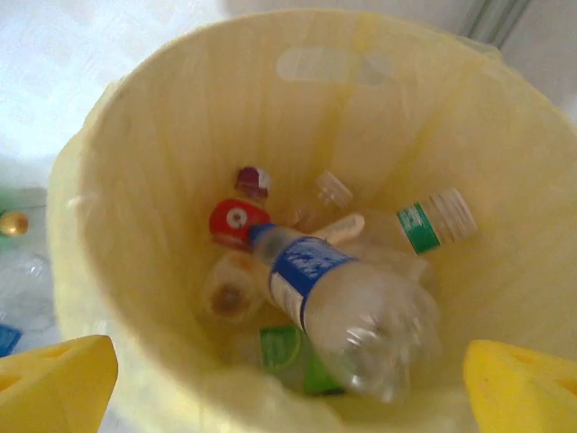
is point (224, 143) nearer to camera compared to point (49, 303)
yes

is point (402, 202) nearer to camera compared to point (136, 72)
no

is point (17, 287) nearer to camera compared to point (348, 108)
no

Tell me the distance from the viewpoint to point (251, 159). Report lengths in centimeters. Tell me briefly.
30.2 centimetres or so.

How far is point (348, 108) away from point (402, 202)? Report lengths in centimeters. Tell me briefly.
They're about 9.8 centimetres apart.

